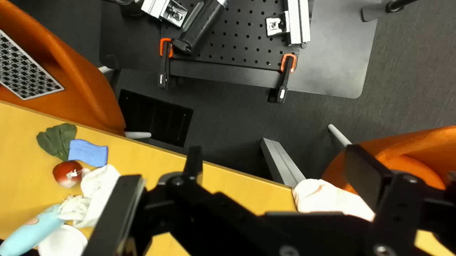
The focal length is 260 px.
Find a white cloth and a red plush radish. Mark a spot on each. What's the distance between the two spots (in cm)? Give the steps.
White cloth: at (81, 208), depth: about 80.1 cm
Red plush radish: at (67, 171), depth: about 76.7 cm
Difference across the image: about 12.2 cm
Depth difference = 80.1 - 76.7 = 3.4 cm
Distance = sqrt(difference across the image^2 + depth difference^2) = sqrt(12.2^2 + 3.4^2) = 12.7 cm
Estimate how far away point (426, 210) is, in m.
0.115
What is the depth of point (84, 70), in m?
0.897
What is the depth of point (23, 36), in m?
0.814
